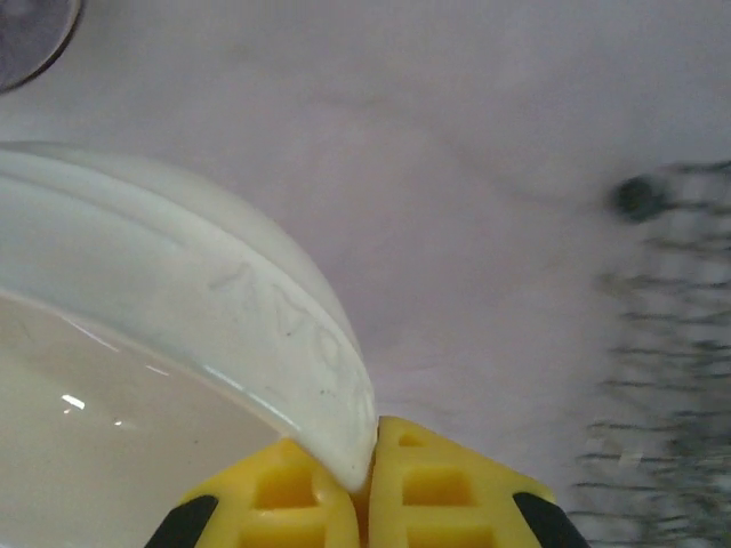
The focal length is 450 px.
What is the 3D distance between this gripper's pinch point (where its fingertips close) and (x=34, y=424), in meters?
0.09

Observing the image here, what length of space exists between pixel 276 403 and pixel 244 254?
0.02m

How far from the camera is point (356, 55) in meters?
0.27

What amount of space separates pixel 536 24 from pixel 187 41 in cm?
22.3

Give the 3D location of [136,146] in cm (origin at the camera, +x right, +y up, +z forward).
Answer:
(-12.1, 7.0, 24.3)

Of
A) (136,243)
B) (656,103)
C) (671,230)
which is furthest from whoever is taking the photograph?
(671,230)

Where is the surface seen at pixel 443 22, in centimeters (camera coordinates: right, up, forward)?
(5.3, 15.8, 27.8)

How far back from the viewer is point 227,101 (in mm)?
251

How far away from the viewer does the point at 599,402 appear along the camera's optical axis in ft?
1.35

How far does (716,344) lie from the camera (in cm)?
44.6

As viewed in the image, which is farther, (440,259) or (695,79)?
(695,79)

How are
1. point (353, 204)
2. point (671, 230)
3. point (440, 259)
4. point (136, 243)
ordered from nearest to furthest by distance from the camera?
point (136, 243), point (353, 204), point (440, 259), point (671, 230)

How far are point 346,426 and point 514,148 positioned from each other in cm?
29.2

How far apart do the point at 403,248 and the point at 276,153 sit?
0.10 metres

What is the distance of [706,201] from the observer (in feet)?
1.28

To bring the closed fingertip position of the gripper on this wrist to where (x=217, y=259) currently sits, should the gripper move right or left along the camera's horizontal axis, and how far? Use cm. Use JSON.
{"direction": "left", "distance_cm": 2.2}

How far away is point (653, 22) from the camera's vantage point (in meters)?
0.33

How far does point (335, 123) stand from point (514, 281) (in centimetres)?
18.1

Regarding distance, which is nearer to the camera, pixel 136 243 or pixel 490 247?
pixel 136 243

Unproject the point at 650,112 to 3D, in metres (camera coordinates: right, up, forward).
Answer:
(0.228, 0.128, 0.348)

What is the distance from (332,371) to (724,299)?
50.9 cm

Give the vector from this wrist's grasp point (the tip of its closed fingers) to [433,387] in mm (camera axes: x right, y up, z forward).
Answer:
(57, -51, 253)

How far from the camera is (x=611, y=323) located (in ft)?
1.28

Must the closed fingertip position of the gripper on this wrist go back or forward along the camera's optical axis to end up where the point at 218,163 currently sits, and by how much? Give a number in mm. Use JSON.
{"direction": "forward", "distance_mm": 165}

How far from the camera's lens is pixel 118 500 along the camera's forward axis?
0.398ft

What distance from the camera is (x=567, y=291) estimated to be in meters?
0.36
